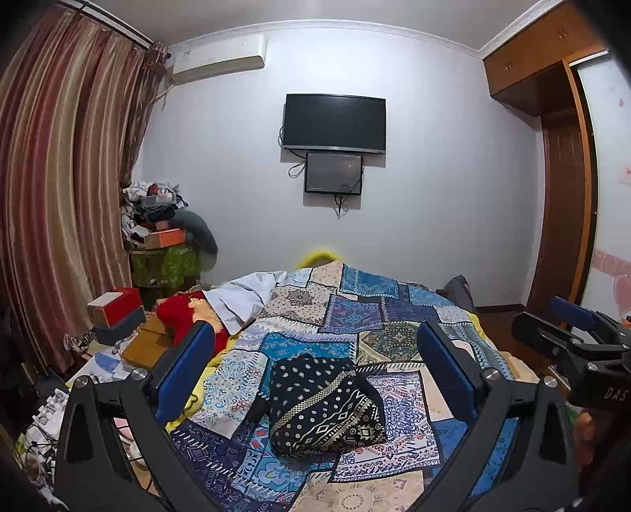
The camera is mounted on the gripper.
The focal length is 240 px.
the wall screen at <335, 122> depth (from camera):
60.4 in.
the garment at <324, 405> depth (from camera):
14.6 in.
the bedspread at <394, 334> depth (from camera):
25.2 in.
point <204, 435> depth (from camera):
12.0 in.
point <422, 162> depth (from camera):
63.8 in.
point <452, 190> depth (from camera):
65.0 in.
